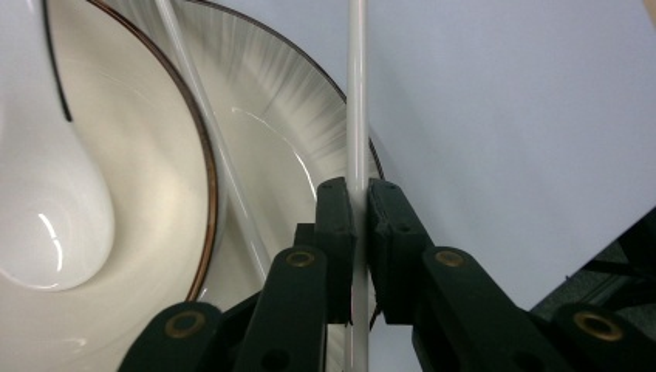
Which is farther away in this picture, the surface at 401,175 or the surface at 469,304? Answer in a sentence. My answer is the surface at 401,175.
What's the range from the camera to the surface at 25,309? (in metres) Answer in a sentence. The surface at 25,309 sits about 0.122m away.
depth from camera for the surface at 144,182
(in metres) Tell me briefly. 0.131m.
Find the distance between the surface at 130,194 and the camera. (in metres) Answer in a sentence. I'd estimate 0.129m.
